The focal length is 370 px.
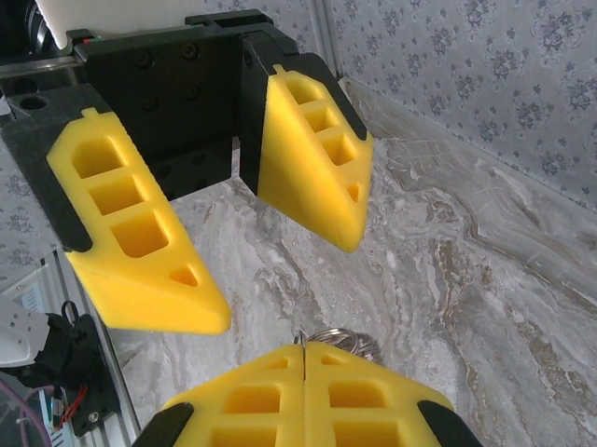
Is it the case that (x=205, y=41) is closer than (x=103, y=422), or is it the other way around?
(x=205, y=41)

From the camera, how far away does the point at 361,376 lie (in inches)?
2.85

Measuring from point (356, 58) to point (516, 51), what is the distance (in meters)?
0.39

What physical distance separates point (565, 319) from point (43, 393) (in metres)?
0.80

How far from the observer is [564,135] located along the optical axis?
1.710 ft

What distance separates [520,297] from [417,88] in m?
0.44

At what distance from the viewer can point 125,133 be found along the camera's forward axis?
0.319ft

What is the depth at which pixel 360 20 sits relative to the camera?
2.410ft

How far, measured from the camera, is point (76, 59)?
0.11m

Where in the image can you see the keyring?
(347, 338)

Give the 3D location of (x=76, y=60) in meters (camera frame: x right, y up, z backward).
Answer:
(-0.068, 0.050, -0.111)

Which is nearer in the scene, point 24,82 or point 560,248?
point 24,82

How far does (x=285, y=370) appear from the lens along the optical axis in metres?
0.08

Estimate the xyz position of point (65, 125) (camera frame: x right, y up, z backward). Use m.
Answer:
(-0.060, 0.025, -0.093)

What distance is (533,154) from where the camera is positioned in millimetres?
584

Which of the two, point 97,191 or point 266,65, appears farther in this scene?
point 266,65

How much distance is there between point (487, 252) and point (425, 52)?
1.200 feet

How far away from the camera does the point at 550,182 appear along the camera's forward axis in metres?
0.59
